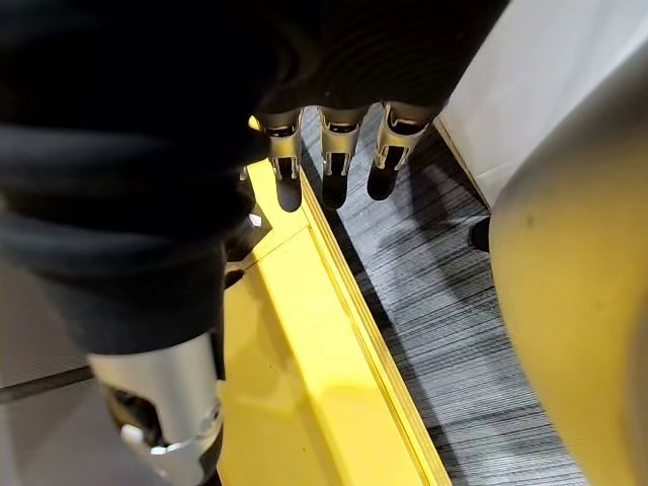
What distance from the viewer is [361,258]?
64.7 centimetres

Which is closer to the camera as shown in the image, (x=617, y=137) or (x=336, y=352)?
(x=617, y=137)

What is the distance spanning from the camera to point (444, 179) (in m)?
0.548

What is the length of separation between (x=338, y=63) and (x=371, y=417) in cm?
45.0

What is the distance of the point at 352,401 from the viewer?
433 mm

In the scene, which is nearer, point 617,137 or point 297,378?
point 617,137

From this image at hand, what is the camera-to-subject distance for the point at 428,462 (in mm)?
436

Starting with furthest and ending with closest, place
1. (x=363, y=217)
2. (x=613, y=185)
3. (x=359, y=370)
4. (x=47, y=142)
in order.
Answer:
(x=363, y=217)
(x=359, y=370)
(x=613, y=185)
(x=47, y=142)

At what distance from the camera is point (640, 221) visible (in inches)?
3.67

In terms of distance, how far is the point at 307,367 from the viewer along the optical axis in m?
0.470

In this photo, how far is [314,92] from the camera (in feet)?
0.234

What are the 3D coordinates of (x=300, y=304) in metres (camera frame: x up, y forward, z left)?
(-0.078, 0.476, 0.023)

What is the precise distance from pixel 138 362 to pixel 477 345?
23.11 inches

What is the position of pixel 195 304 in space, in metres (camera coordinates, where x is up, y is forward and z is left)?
(-0.010, 0.060, 0.023)

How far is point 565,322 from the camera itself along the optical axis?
0.116 meters

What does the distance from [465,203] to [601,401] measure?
47.3 cm

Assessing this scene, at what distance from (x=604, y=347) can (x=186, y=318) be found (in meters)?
0.133

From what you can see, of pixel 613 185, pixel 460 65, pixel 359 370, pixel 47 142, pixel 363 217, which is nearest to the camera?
pixel 47 142

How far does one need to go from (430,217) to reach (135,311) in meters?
0.570

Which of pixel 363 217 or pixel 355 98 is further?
pixel 363 217

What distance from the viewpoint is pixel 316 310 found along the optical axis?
1.511 feet

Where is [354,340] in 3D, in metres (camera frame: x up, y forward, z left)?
(-0.122, 0.431, -0.056)

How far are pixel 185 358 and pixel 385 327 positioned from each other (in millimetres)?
601
